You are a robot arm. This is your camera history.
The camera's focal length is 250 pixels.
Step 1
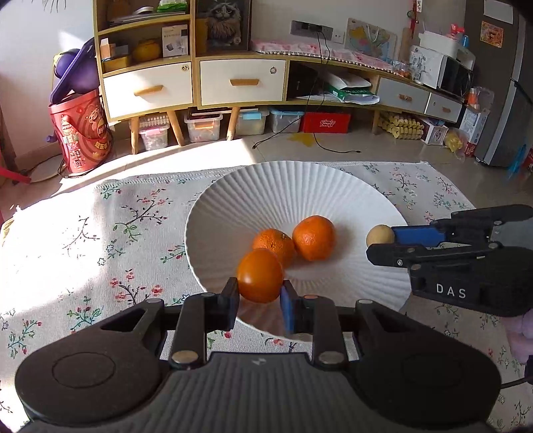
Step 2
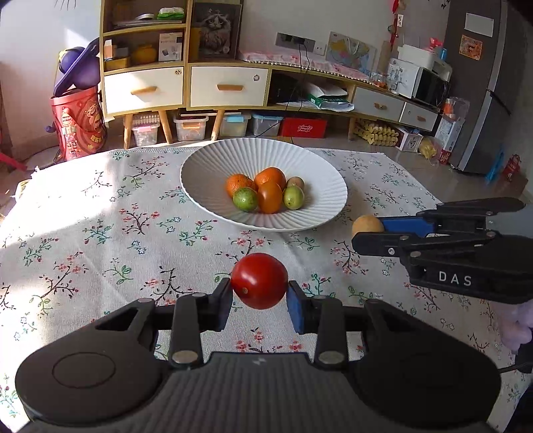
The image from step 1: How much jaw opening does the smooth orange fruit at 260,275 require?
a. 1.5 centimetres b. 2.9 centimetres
b
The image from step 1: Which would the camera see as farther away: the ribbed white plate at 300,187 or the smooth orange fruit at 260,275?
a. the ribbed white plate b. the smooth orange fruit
a
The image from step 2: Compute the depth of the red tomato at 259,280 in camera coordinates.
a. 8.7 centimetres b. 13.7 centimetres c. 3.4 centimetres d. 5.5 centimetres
b
